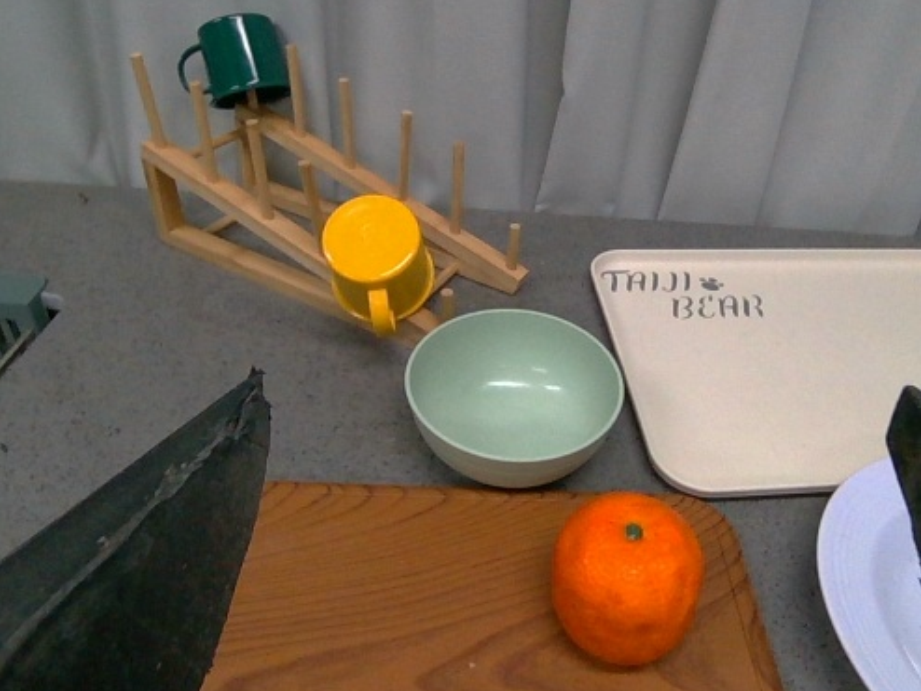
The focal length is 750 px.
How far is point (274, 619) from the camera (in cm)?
36.7
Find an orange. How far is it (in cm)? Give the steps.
Position in the image: (631, 578)
Edge pixels: (627, 492), (627, 667)
Size in the image = 667 − 492 = 175 px
Real size ≈ 7.8 cm
Distance from the camera = focal length × real size ÷ size in the image = 750 × 7.8 ÷ 175 = 33.4 cm
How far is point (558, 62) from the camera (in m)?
0.677
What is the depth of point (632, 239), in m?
0.726
